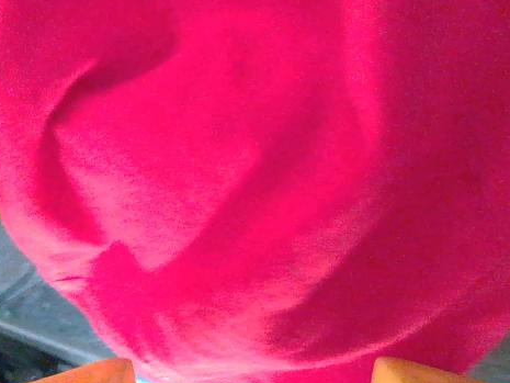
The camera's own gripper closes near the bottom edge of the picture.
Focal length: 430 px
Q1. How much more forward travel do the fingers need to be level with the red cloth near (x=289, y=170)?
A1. 0.012 meters.

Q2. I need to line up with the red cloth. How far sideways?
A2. Right: 0.007 meters.

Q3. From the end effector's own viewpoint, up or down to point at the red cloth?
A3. Up.

